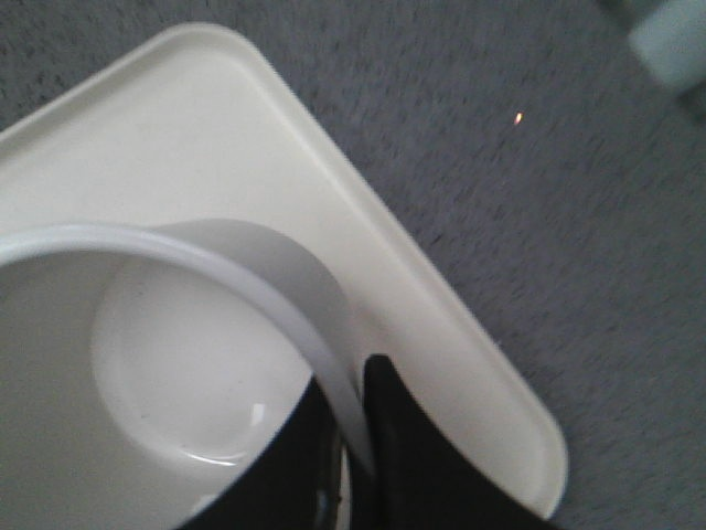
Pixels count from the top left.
Comparing how far the point at (566, 488) and the point at (427, 452) are from the camera, the nearer is the point at (427, 452).
